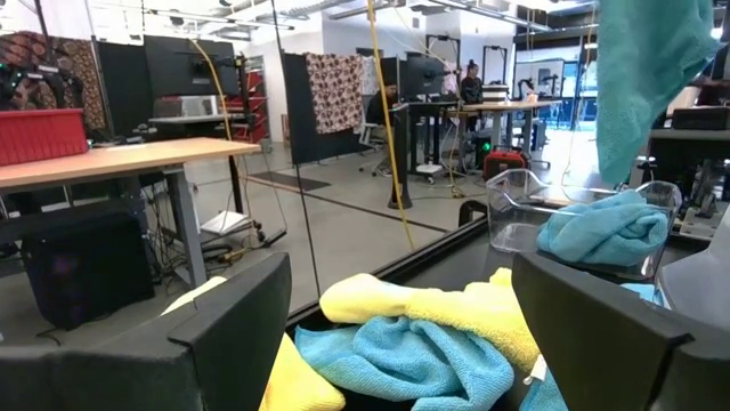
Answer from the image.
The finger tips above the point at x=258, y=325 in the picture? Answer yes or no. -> Yes.
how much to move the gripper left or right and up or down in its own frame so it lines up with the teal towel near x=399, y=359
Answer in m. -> The alignment correction needed for the teal towel near x=399, y=359 in the gripper frame is 0.016 m to the right and 0.169 m down.
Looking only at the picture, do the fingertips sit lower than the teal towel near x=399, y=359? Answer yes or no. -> No.
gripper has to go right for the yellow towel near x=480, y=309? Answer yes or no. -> yes
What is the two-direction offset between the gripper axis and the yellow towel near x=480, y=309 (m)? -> You'd move 0.088 m to the right and 0.137 m down.
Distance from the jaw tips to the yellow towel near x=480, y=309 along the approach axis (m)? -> 0.177 m or so.
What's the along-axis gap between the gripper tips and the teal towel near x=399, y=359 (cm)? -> Estimated 15.3 cm.
